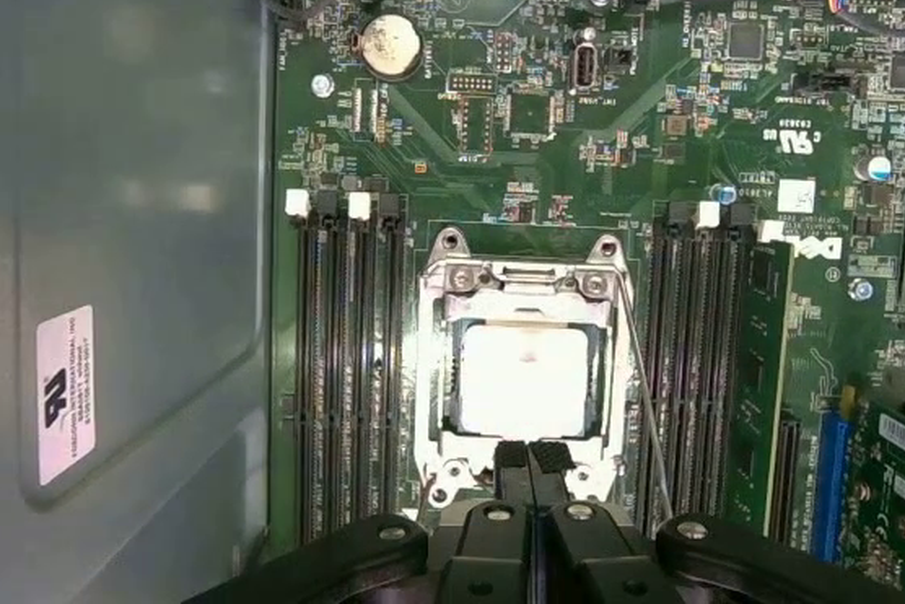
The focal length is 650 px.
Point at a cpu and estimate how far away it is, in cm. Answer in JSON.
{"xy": [529, 376], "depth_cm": 22.8}
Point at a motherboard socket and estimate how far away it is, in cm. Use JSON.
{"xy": [446, 385], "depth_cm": 23.4}
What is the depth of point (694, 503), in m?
0.239
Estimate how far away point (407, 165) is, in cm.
23.0
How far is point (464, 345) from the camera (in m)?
0.227
